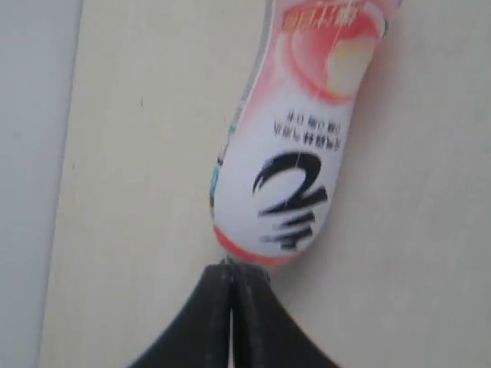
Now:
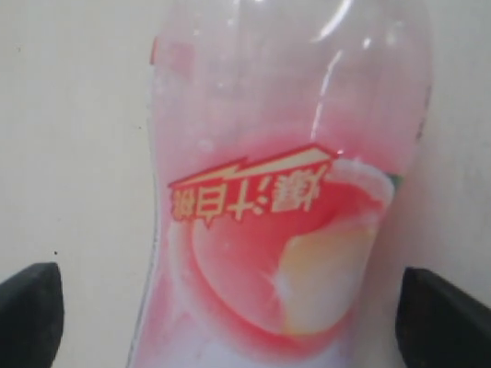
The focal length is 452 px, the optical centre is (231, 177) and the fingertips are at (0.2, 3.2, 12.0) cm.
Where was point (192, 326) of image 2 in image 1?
[284, 84]
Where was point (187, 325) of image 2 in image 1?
[281, 84]
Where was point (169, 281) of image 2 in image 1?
[273, 65]
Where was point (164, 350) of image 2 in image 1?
[268, 97]
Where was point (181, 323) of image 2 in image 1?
[278, 83]
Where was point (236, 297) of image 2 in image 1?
[307, 71]
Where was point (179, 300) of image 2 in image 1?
[278, 72]
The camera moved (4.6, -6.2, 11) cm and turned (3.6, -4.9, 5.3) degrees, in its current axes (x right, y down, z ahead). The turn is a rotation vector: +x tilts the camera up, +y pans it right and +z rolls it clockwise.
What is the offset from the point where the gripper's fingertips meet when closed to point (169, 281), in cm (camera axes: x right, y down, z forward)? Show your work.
In image 1: (273, 65)
Lens distortion: small
Without the rotation = (273, 65) rotated by (-3.6, 4.9, -5.3) degrees = (302, 89)
Parallax in y = 89 - 281 = -192 px
Pixels from centre = 89 - 177 = -88 px
Depth = (focal length * move down - pixels from centre * move ahead) / parallax = (452 * (-6.2) - (-88) * 11) / (-192) = (-2802.4 - (-968)) / (-192) = -1834.4 / (-192) = 9.6 cm
Right of the camera = (x - centre x) * depth / focal length = (169 - 231) * 9.6 / 452 = -1.3 cm
Down from the camera = (y - centre y) * depth / focal length = (281 - 177) * 9.6 / 452 = 2.2 cm
From the fingertips = (right, down, depth) - fingertips = (-1.3, 2.2, 9.6) - (0.2, 3.2, 12.0) = (-1.5, -1.0, -2.4) cm
Between the fingers? maybe
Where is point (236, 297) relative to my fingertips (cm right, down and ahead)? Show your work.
In image 1: (307, 71)
Lens distortion: small
Without the rotation = (307, 71) rotated by (-3.6, 4.9, -5.3) degrees = (337, 91)
Parallax in y = 91 - 297 = -206 px
Pixels from centre = 91 - 177 = -86 px
Depth = (focal length * move down - pixels from centre * move ahead) / parallax = (452 * (-6.2) - (-86) * 11) / (-206) = (-2802.4 - (-946)) / (-206) = -1856.4 / (-206) = 9.0 cm
Right of the camera = (x - centre x) * depth / focal length = (236 - 231) * 9.0 / 452 = 0.1 cm
Down from the camera = (y - centre y) * depth / focal length = (297 - 177) * 9.0 / 452 = 2.4 cm
From the fingertips = (right, down, depth) - fingertips = (0.1, 2.4, 9.0) - (0.2, 3.2, 12.0) = (-0.1, -0.8, -3.0) cm
Between the fingers? no
